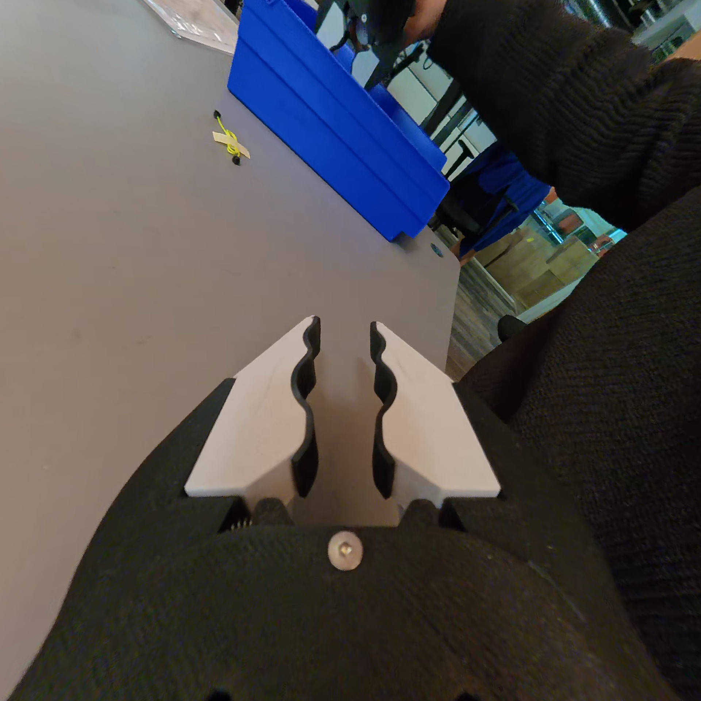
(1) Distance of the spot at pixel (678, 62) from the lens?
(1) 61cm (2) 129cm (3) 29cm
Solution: 3
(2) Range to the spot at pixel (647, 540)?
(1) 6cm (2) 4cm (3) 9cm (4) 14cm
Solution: 4
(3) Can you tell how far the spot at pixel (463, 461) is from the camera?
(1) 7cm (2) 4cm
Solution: 1
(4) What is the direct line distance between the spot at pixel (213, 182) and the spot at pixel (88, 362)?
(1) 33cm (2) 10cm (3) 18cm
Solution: 3
